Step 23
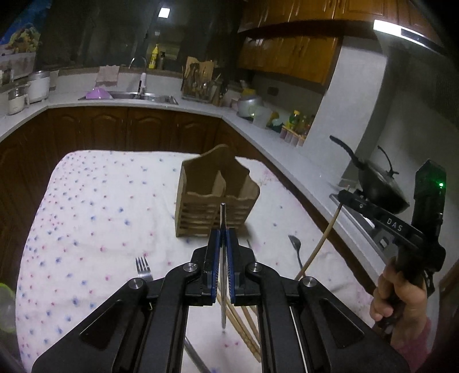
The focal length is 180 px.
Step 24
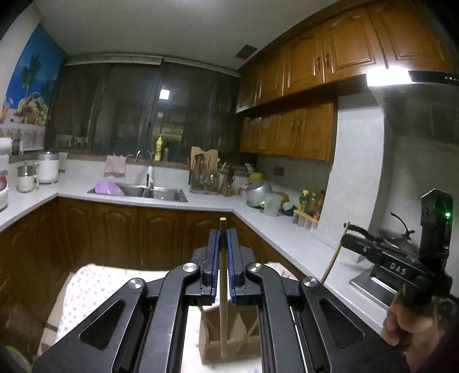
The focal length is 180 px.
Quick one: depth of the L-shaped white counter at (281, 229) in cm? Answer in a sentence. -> The depth is 104.6 cm.
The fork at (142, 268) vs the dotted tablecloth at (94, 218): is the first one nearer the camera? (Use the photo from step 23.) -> Yes
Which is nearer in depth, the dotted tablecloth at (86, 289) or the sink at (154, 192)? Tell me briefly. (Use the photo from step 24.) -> The dotted tablecloth, by the look of it.
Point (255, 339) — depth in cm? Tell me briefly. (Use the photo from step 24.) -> Maybe 24.3 cm.
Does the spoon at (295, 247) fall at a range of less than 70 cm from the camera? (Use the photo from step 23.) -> Yes
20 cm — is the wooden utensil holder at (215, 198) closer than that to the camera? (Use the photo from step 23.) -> No
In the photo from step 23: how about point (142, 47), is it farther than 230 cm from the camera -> No
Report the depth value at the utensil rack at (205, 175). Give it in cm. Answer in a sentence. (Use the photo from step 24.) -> I'd say 166.6 cm.
